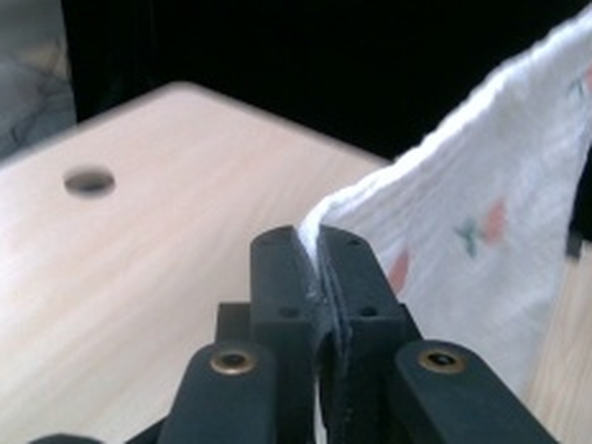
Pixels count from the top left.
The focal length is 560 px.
(1) how far away is the spot at (384, 75) from the camera in this shot
Solution: 114.6 centimeters.
(2) Please tell me the depth of the spot at (340, 3) as seen from the camera.
Solution: 111.2 centimeters.
(3) Say which is more distant from the camera: the spot at (409, 54) or the spot at (294, 355).
Solution: The spot at (409, 54).
(4) Determine the distance from the spot at (340, 3) to the spot at (93, 98).
Solution: 76.4 centimeters.
(5) Find the distance between the spot at (192, 299) and the camera.
Solution: 43.5 centimeters.
(6) Tell me the distance between the camera and the spot at (450, 39).
Solution: 105.8 centimeters.
